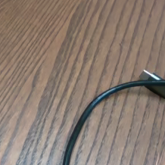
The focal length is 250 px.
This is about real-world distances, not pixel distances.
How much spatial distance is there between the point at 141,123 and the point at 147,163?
0.107 ft

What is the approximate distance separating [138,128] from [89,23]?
12.4cm

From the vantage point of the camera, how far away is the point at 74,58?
0.239 metres

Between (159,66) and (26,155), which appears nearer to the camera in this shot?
(26,155)

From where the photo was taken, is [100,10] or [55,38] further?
[100,10]

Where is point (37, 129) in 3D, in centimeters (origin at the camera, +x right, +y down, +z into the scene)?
(-3.6, 3.8, 19.3)

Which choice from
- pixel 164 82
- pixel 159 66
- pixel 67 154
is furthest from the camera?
pixel 159 66

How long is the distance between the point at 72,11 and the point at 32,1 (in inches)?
1.98

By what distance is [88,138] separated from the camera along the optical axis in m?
0.191

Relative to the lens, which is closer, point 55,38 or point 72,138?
point 72,138

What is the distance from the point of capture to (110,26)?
0.265m

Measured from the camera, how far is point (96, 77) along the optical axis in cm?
22.7

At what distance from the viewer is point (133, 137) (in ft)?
0.637

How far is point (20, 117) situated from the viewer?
0.199 meters

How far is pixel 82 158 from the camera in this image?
182mm

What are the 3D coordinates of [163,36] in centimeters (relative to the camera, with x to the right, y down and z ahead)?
(7.5, -4.3, 25.8)

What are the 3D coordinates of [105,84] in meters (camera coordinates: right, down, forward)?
(0.019, 0.002, 0.222)

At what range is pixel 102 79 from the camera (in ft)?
0.740

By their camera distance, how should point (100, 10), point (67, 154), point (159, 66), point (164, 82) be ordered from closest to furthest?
point (67, 154)
point (164, 82)
point (159, 66)
point (100, 10)

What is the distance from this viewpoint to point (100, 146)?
0.188 metres

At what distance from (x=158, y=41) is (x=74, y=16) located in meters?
0.089

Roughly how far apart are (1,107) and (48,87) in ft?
0.148

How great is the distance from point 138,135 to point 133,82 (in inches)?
1.78
